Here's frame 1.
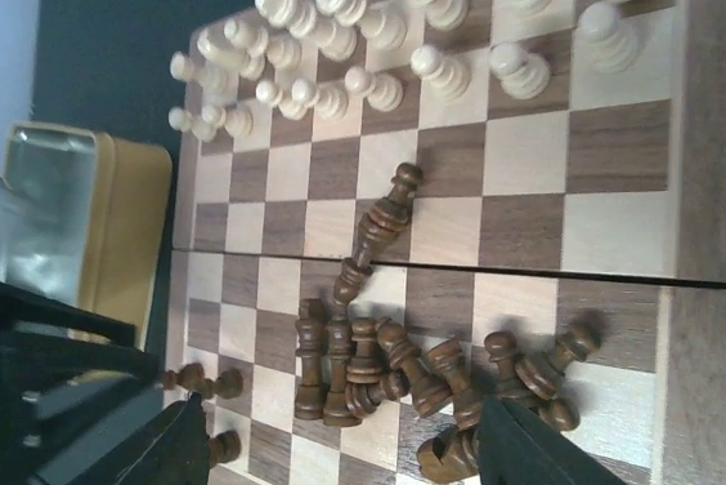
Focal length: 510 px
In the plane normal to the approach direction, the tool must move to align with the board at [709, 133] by 4 inches right and 1 inch up.
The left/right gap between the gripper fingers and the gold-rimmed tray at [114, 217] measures 6 inches left.
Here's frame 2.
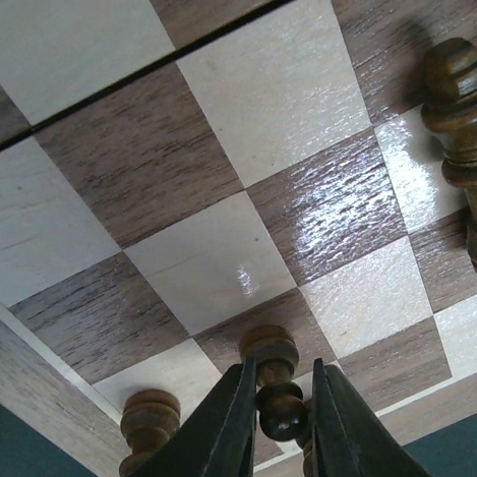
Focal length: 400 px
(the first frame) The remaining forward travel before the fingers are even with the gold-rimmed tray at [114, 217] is 10 inches.
